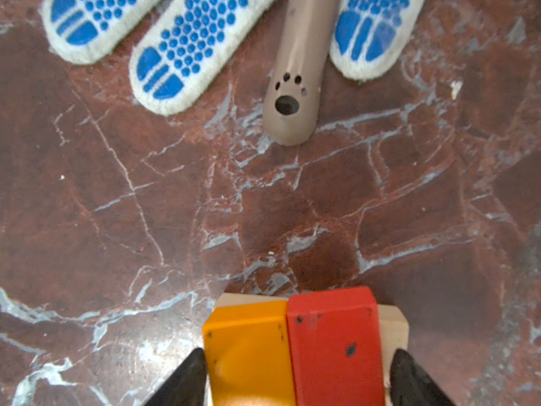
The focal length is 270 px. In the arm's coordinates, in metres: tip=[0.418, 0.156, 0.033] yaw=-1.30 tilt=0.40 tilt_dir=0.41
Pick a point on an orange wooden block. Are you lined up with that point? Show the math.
Orange wooden block: pixel (250, 363)
Going straight down, the gripper lands at: (292, 361)
Offset right in the image ≈ -0.013 m
Offset up in the image ≈ 0.004 m
Image right, in the arm's axes = (cos(yaw), sin(yaw)) = (cos(-1.30), sin(-1.30)) = (0.267, -0.964)
Image up, in the arm's axes = (-sin(yaw), cos(yaw)) = (0.964, 0.267)
Move = offset right × image right + offset up × image up = -0.013 × (0.267, -0.964) + 0.004 × (0.964, 0.267) = (0.000, 0.014) m
Goal = tip + move = (0.418, 0.156) + (0.000, 0.014) = (0.418, 0.170) m
Length of the move = √(0.000² + 0.014²) = 0.014 m
Lined up (within 0.02 m)? 0.014 < 0.02, so yes
